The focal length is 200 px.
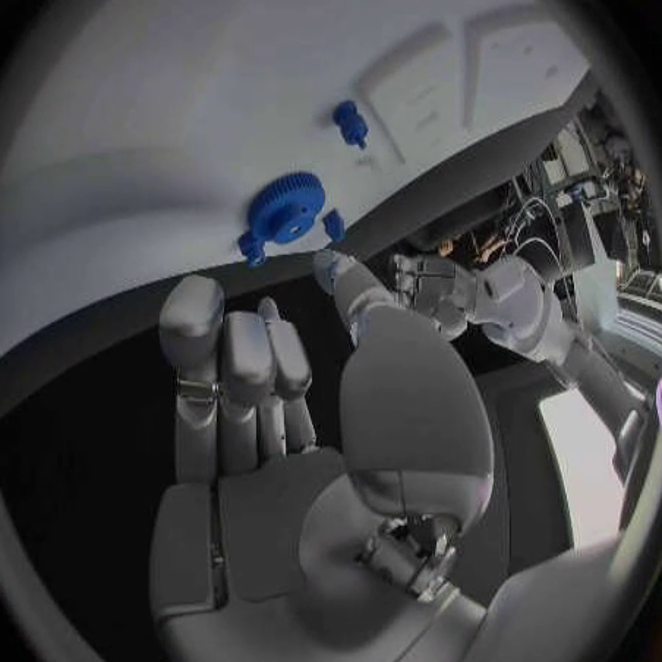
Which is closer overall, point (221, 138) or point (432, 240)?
point (221, 138)

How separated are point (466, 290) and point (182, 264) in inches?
13.18

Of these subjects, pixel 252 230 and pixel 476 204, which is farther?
pixel 476 204

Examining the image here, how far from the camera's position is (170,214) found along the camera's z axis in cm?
8.1

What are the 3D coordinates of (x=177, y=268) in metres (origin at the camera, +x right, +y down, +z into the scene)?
(-0.126, -0.043, 0.130)

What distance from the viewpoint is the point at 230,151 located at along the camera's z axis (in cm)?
7.2

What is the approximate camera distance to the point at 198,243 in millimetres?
122

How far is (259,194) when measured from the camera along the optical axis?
116 millimetres

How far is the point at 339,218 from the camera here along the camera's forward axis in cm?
19.9

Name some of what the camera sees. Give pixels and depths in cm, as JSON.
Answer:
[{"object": "gear", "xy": [284, 208], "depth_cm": 12.6}]

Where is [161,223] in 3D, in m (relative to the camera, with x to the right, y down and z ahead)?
(-0.097, -0.051, 0.081)

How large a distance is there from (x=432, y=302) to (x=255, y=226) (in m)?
0.238

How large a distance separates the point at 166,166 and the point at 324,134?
0.084m

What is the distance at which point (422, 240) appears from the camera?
119.3cm

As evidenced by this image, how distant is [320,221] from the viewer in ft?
0.688

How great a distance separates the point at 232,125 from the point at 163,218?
60mm

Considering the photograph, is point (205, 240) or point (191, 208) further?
point (205, 240)

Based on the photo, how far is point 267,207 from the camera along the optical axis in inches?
4.63
